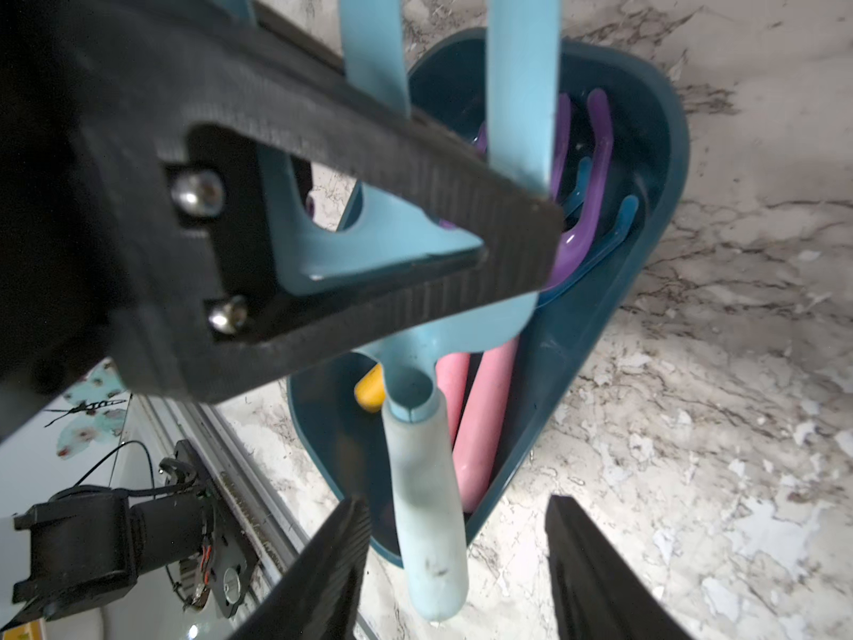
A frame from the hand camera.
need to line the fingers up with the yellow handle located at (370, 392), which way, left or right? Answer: left
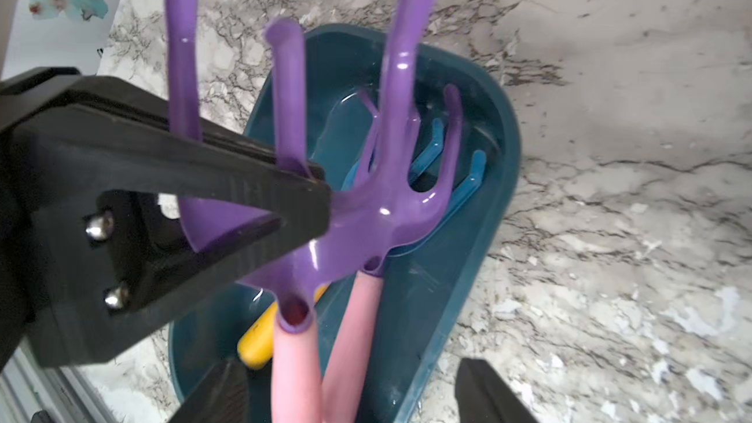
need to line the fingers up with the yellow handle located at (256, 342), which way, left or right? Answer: left
